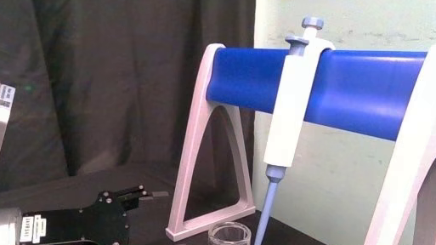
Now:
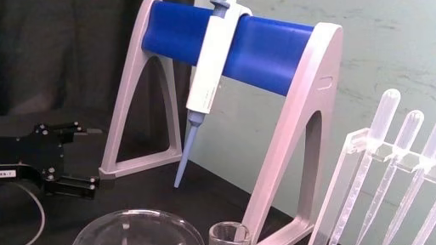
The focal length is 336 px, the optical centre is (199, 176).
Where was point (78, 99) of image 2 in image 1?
[142, 153]
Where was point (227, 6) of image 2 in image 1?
[306, 42]
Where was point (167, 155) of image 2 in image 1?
[238, 209]
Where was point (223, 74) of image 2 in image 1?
[305, 120]
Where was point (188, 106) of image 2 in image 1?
[265, 160]
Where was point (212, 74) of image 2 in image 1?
[293, 121]
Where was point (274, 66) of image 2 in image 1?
[375, 105]
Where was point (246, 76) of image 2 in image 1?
[336, 119]
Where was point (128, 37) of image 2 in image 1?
[189, 88]
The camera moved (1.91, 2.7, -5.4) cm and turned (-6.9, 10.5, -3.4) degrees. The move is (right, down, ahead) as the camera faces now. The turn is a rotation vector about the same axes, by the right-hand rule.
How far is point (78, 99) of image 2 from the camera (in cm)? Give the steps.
In image 1: (142, 153)
Lens distortion: small
Corrected for the turn = (142, 153) rotated by (6.9, -10.5, 3.4) degrees = (77, 104)
Disparity in y = 104 - 99 = 5 px, too small to triangulate
Estimated depth ≈ 83.3 cm
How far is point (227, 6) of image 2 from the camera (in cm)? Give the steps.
In image 1: (306, 42)
Lens distortion: small
Corrected for the turn = (306, 42) rotated by (6.9, -10.5, 3.4) degrees = (254, 5)
Disparity in x = 254 - 227 = 27 px
Pixels from centre = 254 - 199 = 55 px
Depth = (focal length · move right - pixels from centre · move ahead) / disparity = (336 · 1.91 - 55 · (-5.4)) / 27 = (641.76 - (-297)) / 27 = 938.76 / 27 = 34.8 cm
